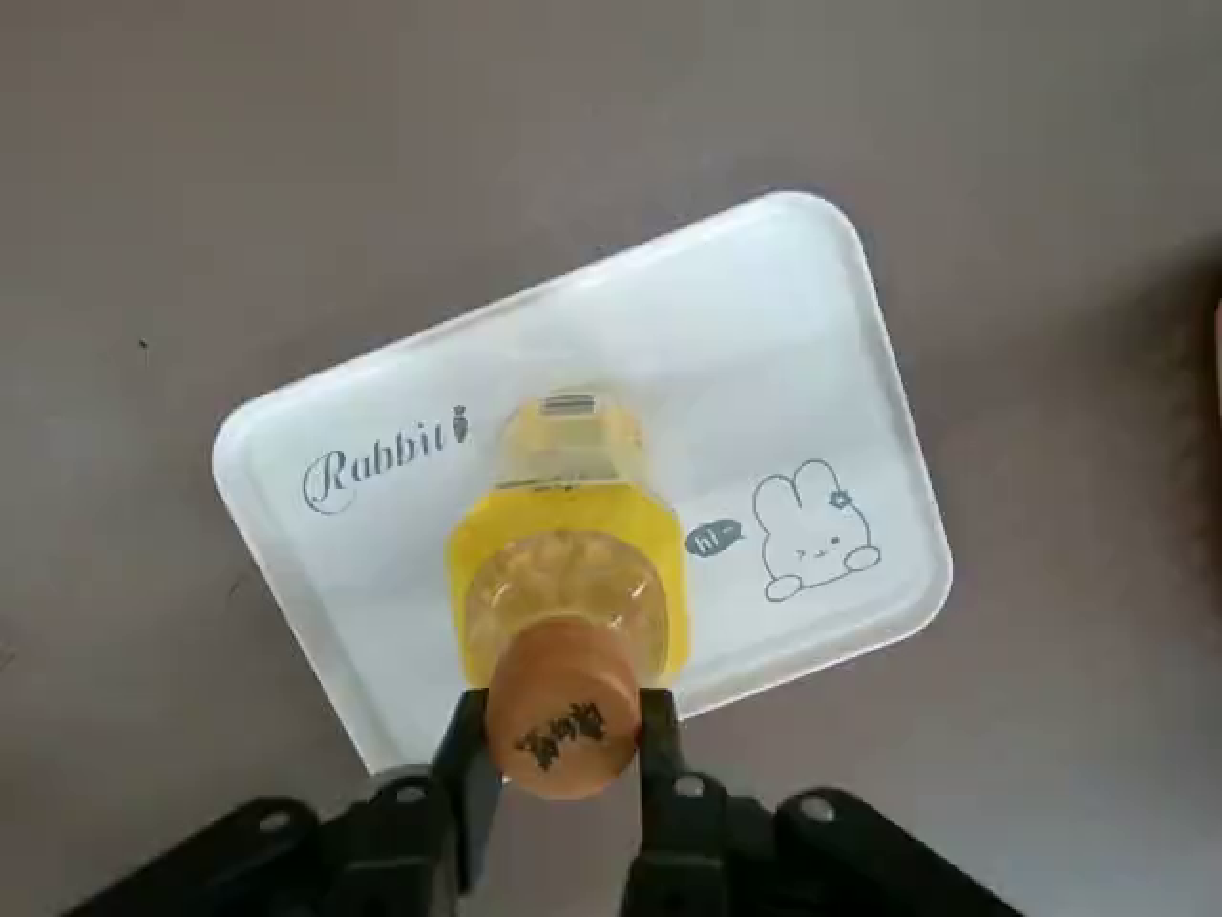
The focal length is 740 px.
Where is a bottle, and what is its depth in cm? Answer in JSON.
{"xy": [566, 558], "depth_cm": 17.2}
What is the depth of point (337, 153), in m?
0.314
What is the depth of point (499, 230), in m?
0.324
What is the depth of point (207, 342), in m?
0.330
